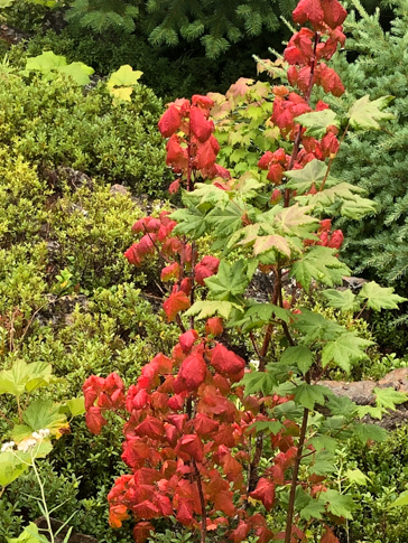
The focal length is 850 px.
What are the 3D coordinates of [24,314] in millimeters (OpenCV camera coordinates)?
(-953, 225, 4451)

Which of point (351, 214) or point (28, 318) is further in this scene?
point (28, 318)

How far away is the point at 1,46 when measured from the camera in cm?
775

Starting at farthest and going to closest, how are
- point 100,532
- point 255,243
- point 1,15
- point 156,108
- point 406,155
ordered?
point 1,15 → point 156,108 → point 406,155 → point 100,532 → point 255,243

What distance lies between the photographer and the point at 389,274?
202 inches

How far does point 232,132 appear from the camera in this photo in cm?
536

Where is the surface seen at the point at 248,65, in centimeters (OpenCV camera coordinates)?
(37, -174, 752)

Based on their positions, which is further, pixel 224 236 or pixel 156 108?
pixel 156 108

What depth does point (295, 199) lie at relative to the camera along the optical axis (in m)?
2.43

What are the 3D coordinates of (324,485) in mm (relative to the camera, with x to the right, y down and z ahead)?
(457, 807, 3143)

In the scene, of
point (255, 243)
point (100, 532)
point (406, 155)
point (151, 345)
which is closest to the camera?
point (255, 243)

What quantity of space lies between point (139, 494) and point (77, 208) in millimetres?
3048

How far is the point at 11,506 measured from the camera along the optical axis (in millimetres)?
3060

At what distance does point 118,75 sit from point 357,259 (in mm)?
2610

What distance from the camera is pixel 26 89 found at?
6509mm

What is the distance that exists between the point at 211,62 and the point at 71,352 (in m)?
4.07

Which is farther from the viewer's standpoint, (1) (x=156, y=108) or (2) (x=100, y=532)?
(1) (x=156, y=108)

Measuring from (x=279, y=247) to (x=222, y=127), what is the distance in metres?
3.19

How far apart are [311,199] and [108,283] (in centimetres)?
278

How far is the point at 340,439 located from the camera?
2.84m

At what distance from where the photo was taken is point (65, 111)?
6.36 metres

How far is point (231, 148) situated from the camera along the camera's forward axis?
5533 millimetres

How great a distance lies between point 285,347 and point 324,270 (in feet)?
1.19
